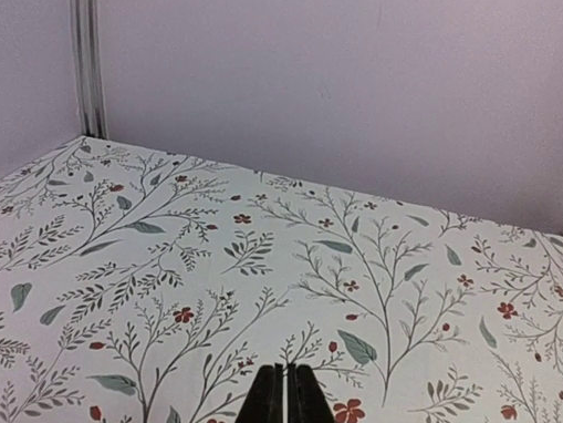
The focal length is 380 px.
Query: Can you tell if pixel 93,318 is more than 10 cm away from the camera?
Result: Yes
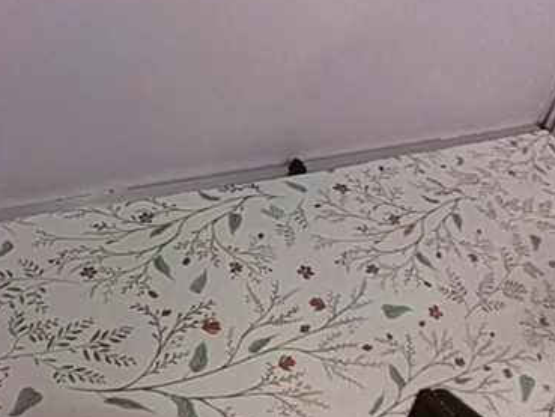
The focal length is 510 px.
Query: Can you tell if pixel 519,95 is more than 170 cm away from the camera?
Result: No
